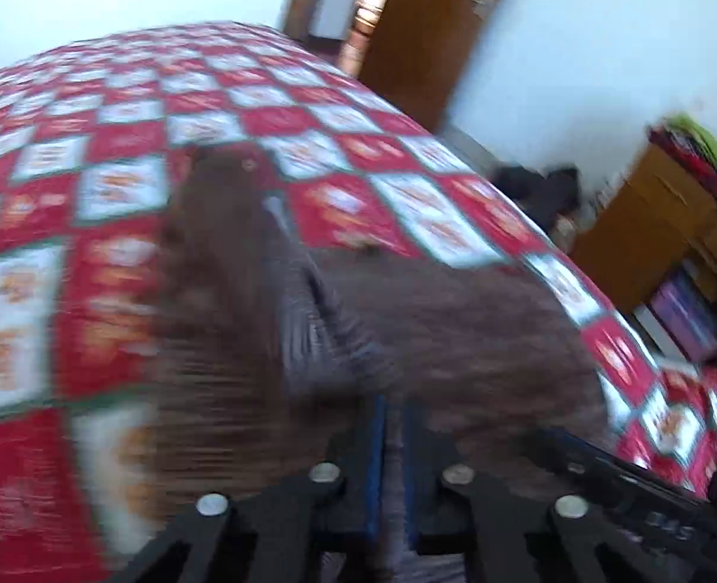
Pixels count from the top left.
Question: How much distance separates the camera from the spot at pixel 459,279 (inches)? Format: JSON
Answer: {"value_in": 10.3}

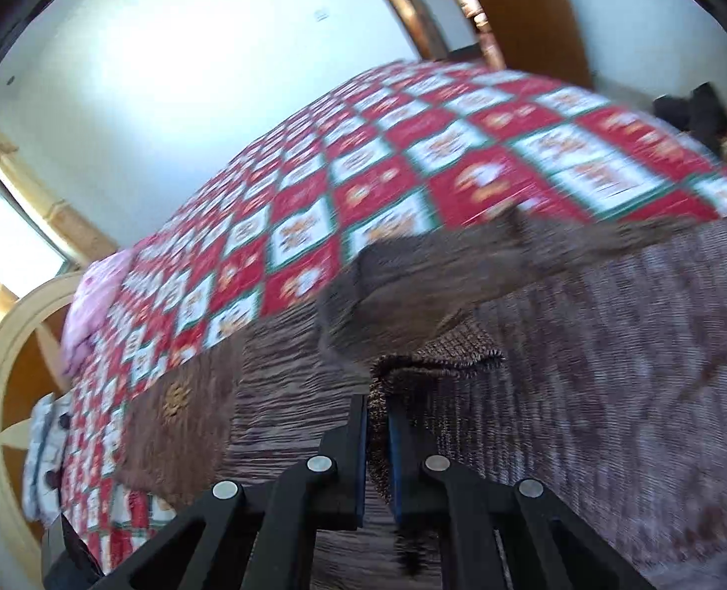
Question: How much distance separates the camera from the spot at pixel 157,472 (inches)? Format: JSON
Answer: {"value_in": 8.9}

